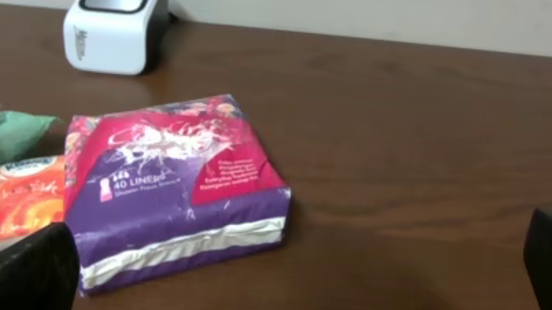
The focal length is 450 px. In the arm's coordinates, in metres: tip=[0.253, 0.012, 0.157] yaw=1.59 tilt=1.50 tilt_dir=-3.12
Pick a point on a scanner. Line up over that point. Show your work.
Scanner: at (115, 18)
Where the gripper would land: below the image
Gap right in the image ~ -0.181 m
Gap up in the image ~ 0.369 m
Image right, in the arm's axes = (cos(yaw), sin(yaw)) = (cos(1.59), sin(1.59)) = (-0.019, 1.000)
Image up, in the arm's axes = (-sin(yaw), cos(yaw)) = (-1.000, -0.019)
Move = gap right * image right + gap up * image up = -0.181 * (-0.019, 1.000) + 0.369 * (-1.000, -0.019) = (-0.366, -0.188) m
Goal = tip + move = (0.253, 0.012) + (-0.366, -0.188) = (-0.113, -0.176) m
Distance to move = sqrt((-0.366)**2 + (-0.188)**2) = 0.411 m
Lined up before the move (within 0.02 m)? 0.411 >= 0.02, so no
